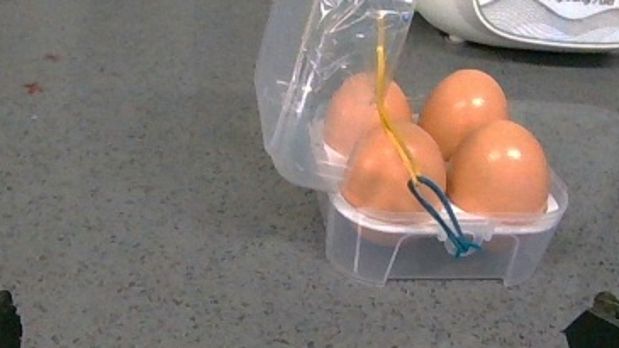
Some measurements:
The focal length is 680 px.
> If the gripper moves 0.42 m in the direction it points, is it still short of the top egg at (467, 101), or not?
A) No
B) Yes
A
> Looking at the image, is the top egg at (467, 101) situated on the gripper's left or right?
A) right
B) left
A
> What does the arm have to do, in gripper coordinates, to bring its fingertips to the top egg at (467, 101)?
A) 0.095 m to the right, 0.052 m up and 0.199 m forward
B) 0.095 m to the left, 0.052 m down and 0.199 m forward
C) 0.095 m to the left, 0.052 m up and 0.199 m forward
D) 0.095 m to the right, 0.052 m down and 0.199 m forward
D
